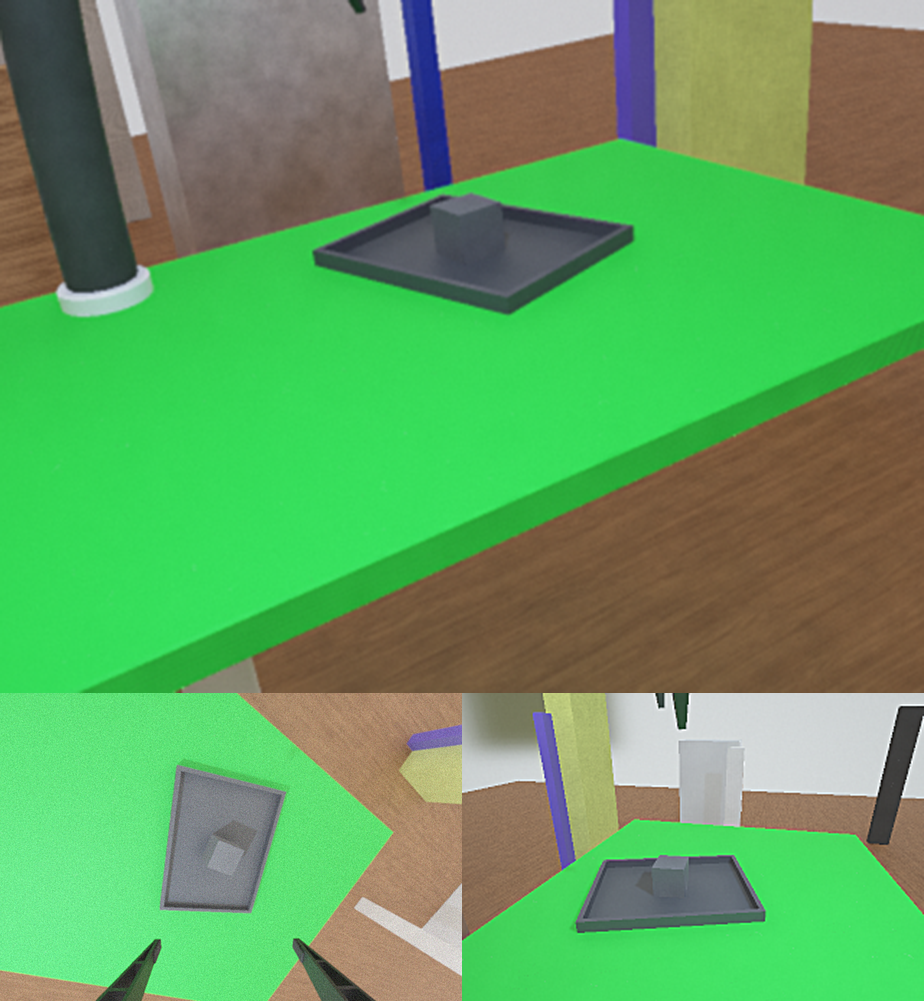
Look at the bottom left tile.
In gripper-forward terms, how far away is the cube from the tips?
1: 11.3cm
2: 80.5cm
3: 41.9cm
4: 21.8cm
4: 21.8cm
